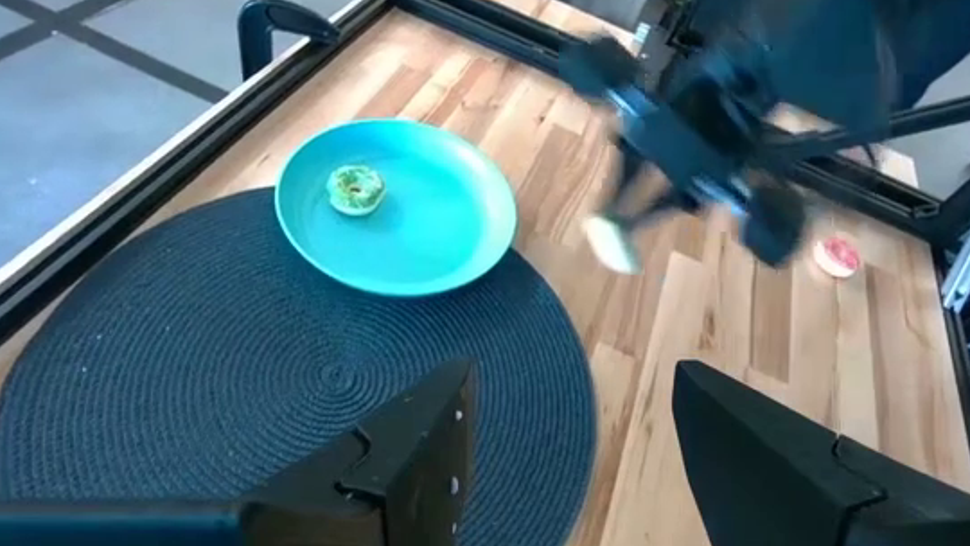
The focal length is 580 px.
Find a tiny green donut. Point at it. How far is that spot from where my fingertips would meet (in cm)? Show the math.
Where the fingertips would meet: pixel (588, 390), depth ≈ 11.0 cm
Tiny green donut: pixel (356, 189), depth ≈ 51.1 cm
Forward = object depth − fingertip depth = 51.1 − 11.0 = 40.1 cm
Right of the fingertips ≈ -16.6 cm
Down from the fingertips ≈ -10.6 cm
Straight-line distance = √(forward² + right² + down²) = √(40.1² + (-16.6)² + (-10.6)²) = 44.7 cm
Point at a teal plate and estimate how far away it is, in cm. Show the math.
Pixel: (415, 248)
Edge pixels: (277, 207), (514, 207)
Size in the image = 514 − 277 = 237 px
Real size ≈ 20.1 cm
Distance = focal length × real size ÷ size in the image = 580 × 20.1 ÷ 237 = 49.2 cm
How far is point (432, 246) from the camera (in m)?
0.513
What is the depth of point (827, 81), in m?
0.263
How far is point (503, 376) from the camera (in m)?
0.458
